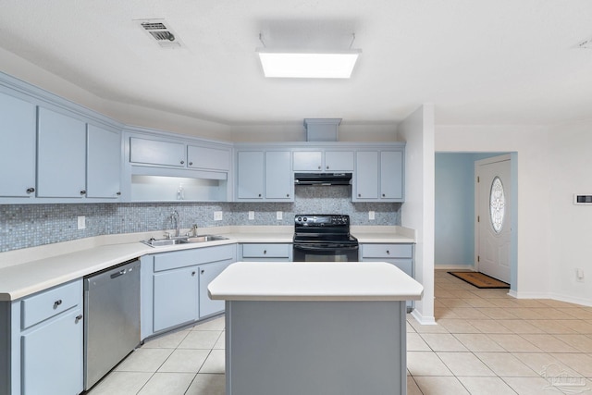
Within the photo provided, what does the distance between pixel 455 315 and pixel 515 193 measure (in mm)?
2048

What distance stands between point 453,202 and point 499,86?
3006 mm

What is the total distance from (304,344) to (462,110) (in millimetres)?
3158

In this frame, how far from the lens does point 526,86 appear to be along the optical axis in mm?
2490

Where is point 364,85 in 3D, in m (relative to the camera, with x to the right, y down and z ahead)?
(0.65, -1.05, 2.50)

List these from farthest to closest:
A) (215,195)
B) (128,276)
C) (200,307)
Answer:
(215,195) → (200,307) → (128,276)

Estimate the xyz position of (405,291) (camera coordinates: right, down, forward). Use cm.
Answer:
(55, 48, 134)

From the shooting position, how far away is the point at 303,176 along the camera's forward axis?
3623mm

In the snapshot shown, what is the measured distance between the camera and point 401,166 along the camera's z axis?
11.6 ft

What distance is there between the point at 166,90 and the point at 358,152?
2.37 metres

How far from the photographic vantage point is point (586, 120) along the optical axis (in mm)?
3488

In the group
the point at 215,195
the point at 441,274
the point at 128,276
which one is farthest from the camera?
the point at 441,274

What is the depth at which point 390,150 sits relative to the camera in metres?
3.55

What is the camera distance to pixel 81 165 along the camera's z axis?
86.2 inches

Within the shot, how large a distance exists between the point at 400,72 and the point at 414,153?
48.9 inches

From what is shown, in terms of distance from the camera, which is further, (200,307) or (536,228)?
(536,228)

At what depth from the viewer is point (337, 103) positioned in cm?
297

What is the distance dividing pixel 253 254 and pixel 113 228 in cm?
152

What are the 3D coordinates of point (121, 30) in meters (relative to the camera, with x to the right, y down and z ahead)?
(-1.12, -1.07, 1.70)

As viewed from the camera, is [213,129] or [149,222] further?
[213,129]

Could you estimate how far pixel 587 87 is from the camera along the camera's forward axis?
2.50 metres

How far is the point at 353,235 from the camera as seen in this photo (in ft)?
11.9

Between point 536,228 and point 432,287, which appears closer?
point 432,287
